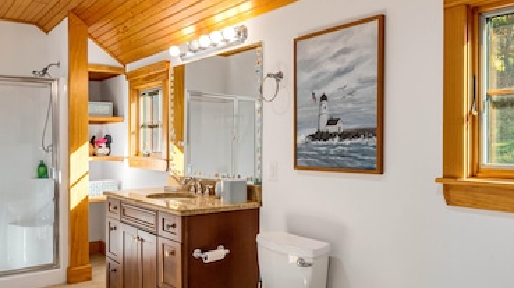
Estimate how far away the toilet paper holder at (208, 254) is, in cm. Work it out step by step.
Edge pixels: (193, 257), (230, 251)
True size ≈ 21.5 cm
Apparent size = √((230 - 193)² + (257 - 251)²) = 37 px
Focal length ≈ 450 px
Depth = focal length × true size / apparent size = 450 × 21.5 / 37 = 261.5 cm
